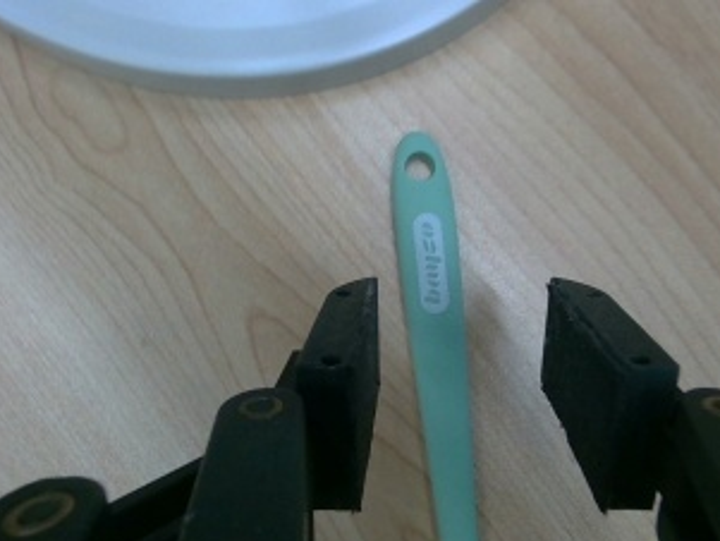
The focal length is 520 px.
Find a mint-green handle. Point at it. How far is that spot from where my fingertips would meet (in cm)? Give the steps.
Where the fingertips would meet: at (460, 326), depth ≈ 11.2 cm
Mint-green handle: at (422, 195), depth ≈ 13.0 cm
Forward = object depth - fingertip depth = 13.0 - 11.2 = 1.8 cm
Right of the fingertips ≈ -0.8 cm
Down from the fingertips ≈ -3.2 cm
Straight-line distance = sqrt(forward^2 + right^2 + down^2) = sqrt(1.8^2 + (-0.8)^2 + (-3.2)^2) = 3.8 cm
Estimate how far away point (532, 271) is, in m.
0.137
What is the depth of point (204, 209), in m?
0.130
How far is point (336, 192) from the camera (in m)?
0.133
